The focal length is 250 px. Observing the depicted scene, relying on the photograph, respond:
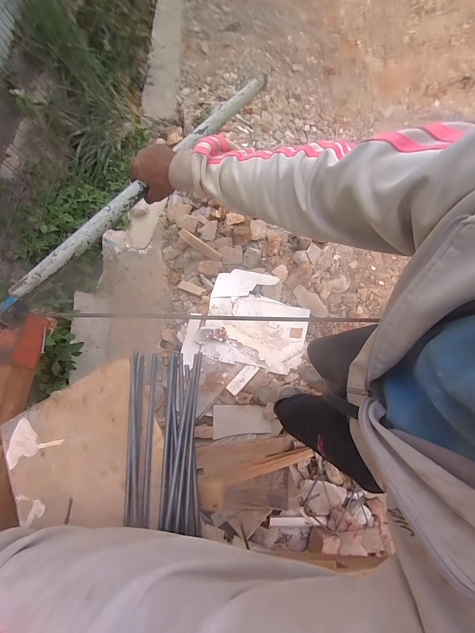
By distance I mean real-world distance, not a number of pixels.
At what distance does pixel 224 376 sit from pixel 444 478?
1196mm

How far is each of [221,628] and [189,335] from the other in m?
1.254

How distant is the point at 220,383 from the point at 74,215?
1.746 metres

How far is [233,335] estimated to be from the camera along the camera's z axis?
4.694 feet

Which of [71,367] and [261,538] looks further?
[71,367]

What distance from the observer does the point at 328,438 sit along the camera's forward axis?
639 millimetres

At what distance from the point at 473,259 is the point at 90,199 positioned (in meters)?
2.347

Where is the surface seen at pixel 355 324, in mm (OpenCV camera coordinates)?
(654, 44, 1404)

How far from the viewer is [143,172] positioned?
17.43 inches

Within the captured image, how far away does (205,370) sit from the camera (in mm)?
1332

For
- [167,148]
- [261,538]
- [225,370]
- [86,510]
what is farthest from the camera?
[225,370]

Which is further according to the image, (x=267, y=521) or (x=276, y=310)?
(x=276, y=310)

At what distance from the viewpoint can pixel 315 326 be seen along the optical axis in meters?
1.411

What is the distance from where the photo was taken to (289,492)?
101.2 cm

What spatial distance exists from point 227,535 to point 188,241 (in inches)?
57.74

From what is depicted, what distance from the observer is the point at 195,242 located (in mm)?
1559

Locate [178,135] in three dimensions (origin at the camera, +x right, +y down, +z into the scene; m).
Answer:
(-0.515, -1.556, 2.146)

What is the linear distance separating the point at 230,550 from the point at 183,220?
1655mm

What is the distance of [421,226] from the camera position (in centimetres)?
24.4

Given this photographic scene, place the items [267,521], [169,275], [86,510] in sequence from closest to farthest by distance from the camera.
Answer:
[86,510], [267,521], [169,275]

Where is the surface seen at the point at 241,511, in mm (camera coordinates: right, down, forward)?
(11, 773, 976)

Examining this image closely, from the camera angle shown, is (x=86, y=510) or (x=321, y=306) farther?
(x=321, y=306)

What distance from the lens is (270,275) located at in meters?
1.549
